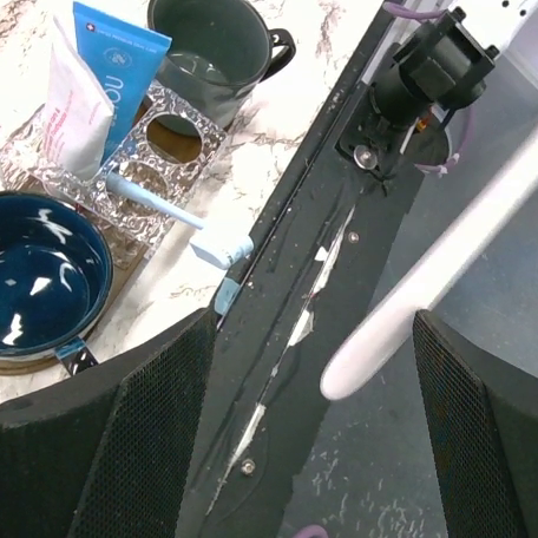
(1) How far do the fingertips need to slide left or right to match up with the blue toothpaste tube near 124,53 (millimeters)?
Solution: 105 millimeters left.
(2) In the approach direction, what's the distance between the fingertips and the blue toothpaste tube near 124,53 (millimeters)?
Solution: 159 millimeters.
